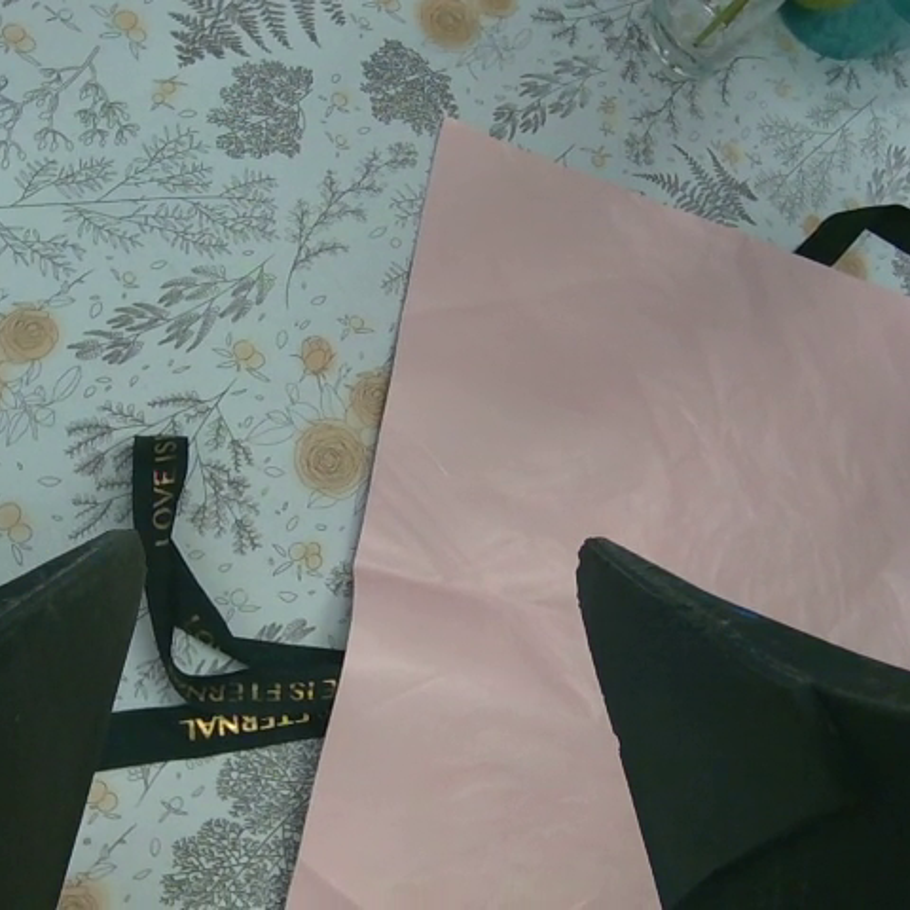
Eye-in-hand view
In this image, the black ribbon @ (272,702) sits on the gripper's left.
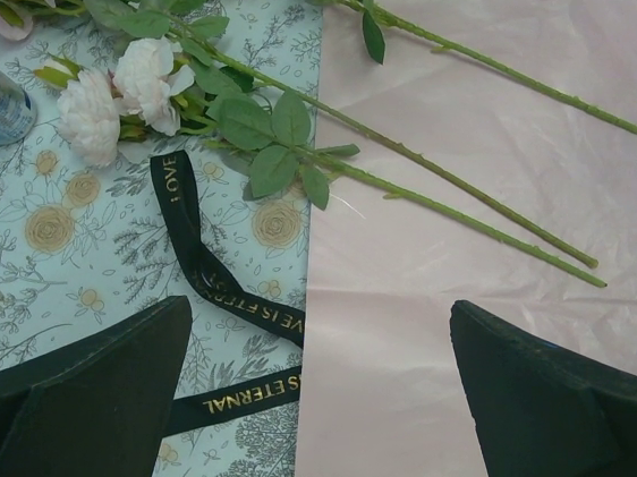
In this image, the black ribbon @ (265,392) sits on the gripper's left.
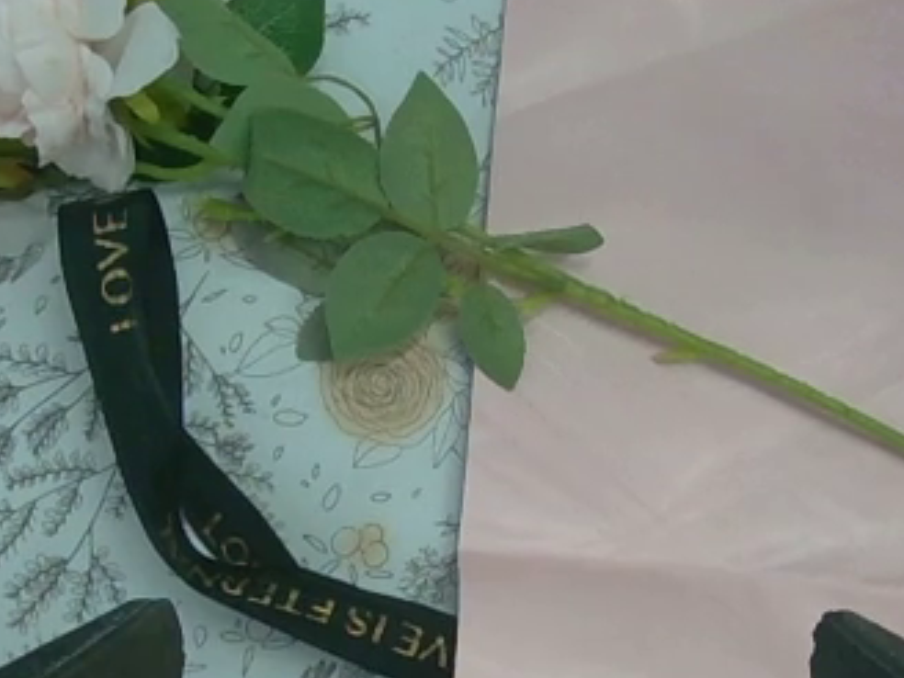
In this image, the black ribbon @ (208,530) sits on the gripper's left.
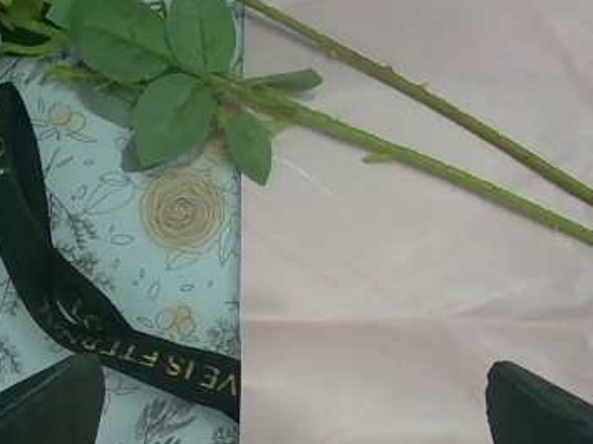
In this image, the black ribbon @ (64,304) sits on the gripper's left.
